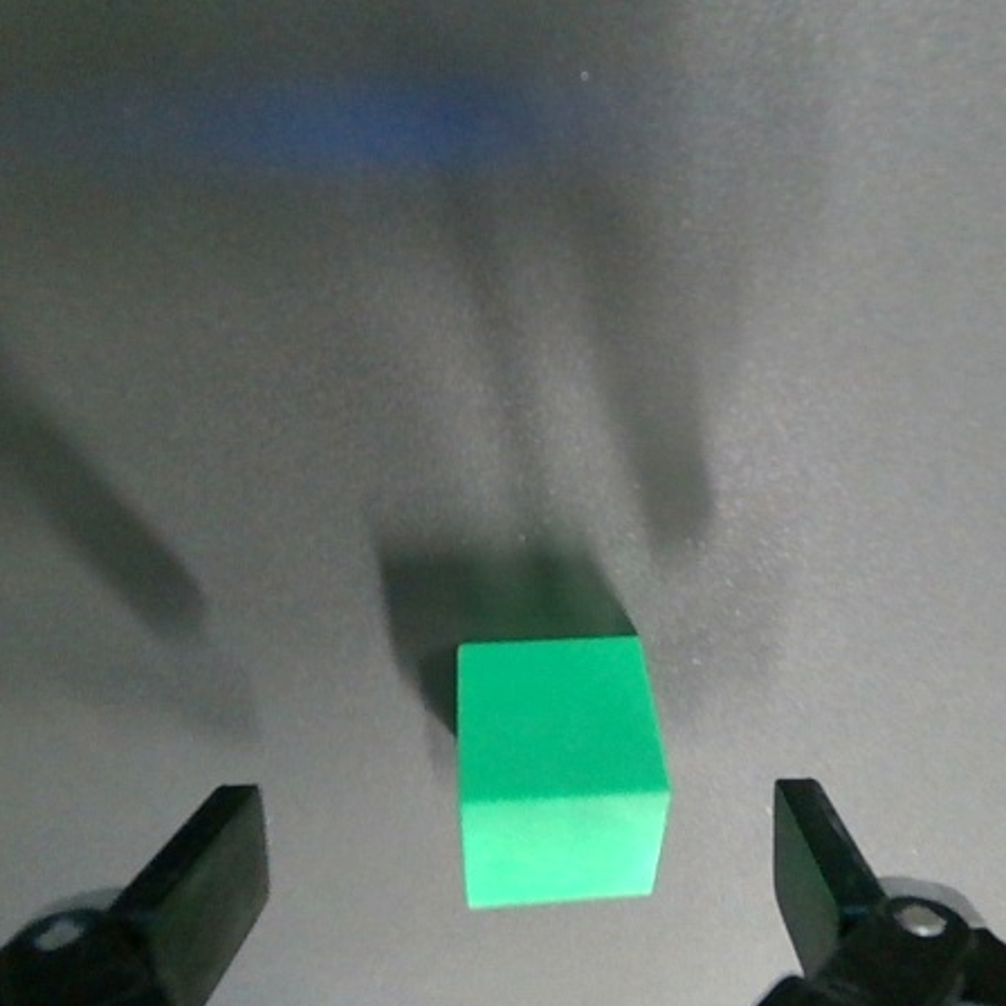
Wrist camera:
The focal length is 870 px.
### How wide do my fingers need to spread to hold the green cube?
approximately 1.3 in

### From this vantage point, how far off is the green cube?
approximately 5.7 in

